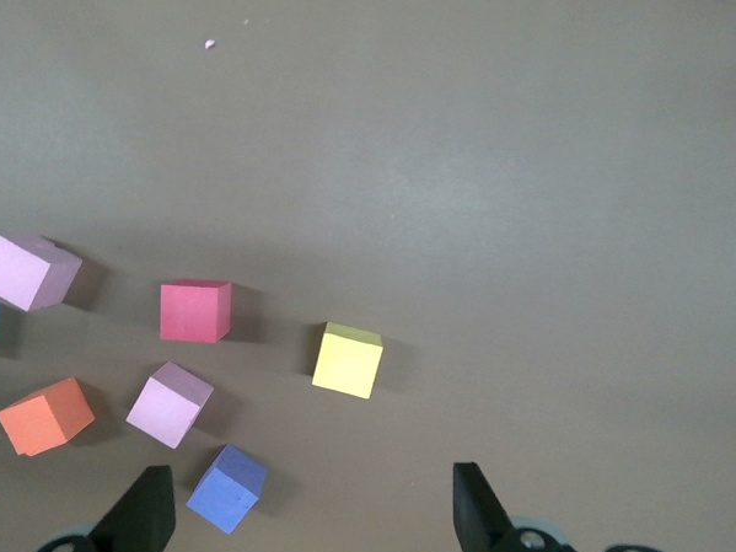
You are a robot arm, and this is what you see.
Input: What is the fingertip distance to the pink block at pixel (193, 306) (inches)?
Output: The pink block at pixel (193, 306) lies roughly 14.3 in from the fingertips.
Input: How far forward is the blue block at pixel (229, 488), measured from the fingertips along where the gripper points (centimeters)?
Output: The fingertips would draw level with the blue block at pixel (229, 488) after a forward move of 34.4 cm.
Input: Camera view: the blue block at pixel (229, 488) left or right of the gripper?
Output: From the hand's current position, the blue block at pixel (229, 488) is to the left.
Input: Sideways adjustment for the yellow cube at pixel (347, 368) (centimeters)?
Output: The off-center distance of the yellow cube at pixel (347, 368) from the gripper centerline is 1.6 cm to the right.
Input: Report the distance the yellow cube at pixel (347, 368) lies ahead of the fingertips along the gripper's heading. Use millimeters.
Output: The gripper's remaining advance to be level with the yellow cube at pixel (347, 368) is 336 mm.
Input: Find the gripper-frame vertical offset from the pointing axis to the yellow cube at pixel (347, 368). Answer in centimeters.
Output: The TCP, moving up or down in the gripper's frame to center on the yellow cube at pixel (347, 368), needs to go 5.5 cm down.
